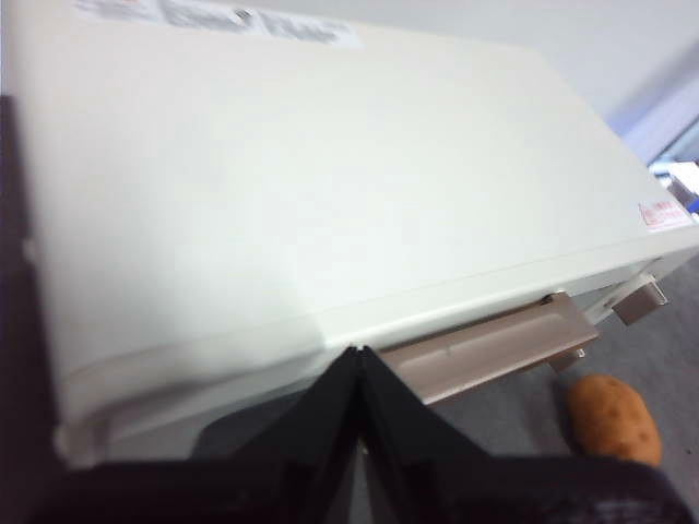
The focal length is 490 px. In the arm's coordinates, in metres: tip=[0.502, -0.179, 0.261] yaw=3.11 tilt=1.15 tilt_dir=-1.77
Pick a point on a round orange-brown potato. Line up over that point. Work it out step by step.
Round orange-brown potato: at (613, 420)
Going straight down, the gripper lands at: (323, 435)
Offset right in the image ~ 0.288 m
Offset up in the image ~ 0.123 m
Image right, in the arm's axes = (cos(yaw), sin(yaw)) = (cos(3.11), sin(3.11)) = (-1.000, 0.032)
Image up, in the arm's axes = (-sin(yaw), cos(yaw)) = (-0.032, -1.000)
Move = offset right * image right + offset up * image up = 0.288 * (-1.000, 0.032) + 0.123 * (-0.032, -1.000) = (-0.292, -0.114) m
New position = tip + move = (0.502, -0.179) + (-0.292, -0.114) = (0.210, -0.293) m
Distance to move = sqrt((-0.292)**2 + (-0.114)**2) = 0.313 m
Lined up before moving (within 0.02 m)? 0.313 >= 0.02, so no
